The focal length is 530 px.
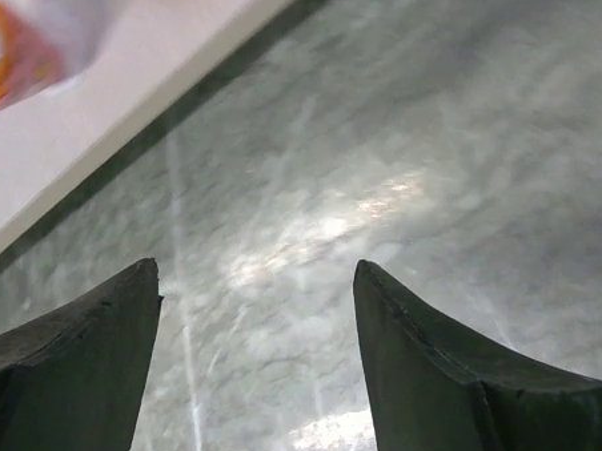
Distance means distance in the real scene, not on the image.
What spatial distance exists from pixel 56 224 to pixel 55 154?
11.6cm

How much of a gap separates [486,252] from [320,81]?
3.94 inches

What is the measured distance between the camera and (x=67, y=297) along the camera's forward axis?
0.323m

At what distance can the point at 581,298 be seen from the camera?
19.0cm

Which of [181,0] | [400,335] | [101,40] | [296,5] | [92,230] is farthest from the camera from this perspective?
[92,230]

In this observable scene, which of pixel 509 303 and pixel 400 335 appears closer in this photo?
pixel 400 335

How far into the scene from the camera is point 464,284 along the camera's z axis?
0.209 m

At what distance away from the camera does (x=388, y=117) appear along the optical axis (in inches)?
8.56

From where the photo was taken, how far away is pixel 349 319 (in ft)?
0.765

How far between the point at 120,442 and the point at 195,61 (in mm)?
130

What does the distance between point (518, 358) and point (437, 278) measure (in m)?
0.132

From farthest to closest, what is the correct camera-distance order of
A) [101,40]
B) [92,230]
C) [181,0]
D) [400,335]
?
[92,230] → [101,40] → [181,0] → [400,335]

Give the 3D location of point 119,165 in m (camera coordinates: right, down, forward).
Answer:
(-0.104, -0.034, 0.292)

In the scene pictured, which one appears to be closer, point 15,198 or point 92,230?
point 15,198

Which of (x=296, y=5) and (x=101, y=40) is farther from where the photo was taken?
(x=296, y=5)

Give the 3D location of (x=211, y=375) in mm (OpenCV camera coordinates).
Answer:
(-47, 78, 272)

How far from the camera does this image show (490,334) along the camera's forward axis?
206 millimetres

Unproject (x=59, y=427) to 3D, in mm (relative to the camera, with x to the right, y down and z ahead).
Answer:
(-39, 32, 82)

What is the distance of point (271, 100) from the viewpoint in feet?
0.795

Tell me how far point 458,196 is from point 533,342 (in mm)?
61

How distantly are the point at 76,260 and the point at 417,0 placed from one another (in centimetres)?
24.1

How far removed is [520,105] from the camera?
19.4cm

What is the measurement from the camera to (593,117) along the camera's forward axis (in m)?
0.184
